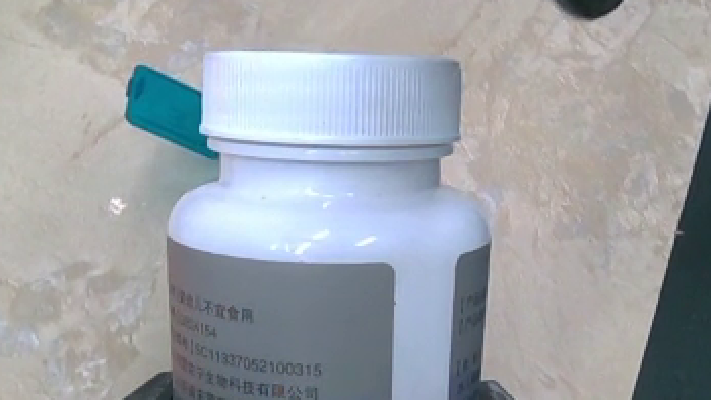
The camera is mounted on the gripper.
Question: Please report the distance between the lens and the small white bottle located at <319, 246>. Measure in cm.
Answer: 10 centimeters

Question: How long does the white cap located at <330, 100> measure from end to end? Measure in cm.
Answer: 4 centimeters

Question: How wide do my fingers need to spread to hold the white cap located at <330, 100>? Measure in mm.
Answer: 12 millimeters

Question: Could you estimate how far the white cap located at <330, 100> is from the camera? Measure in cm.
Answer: 10 centimeters

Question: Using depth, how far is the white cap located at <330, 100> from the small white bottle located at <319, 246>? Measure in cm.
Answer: 2 centimeters

